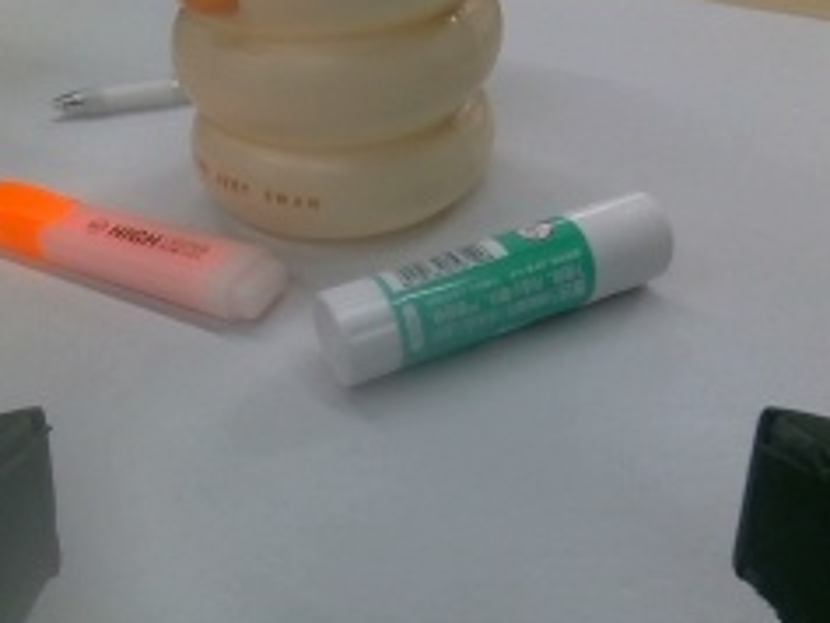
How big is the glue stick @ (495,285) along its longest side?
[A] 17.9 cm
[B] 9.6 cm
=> [B] 9.6 cm
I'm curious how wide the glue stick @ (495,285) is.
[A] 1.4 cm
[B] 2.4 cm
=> [B] 2.4 cm
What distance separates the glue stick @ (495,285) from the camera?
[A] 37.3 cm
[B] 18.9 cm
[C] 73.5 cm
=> [B] 18.9 cm
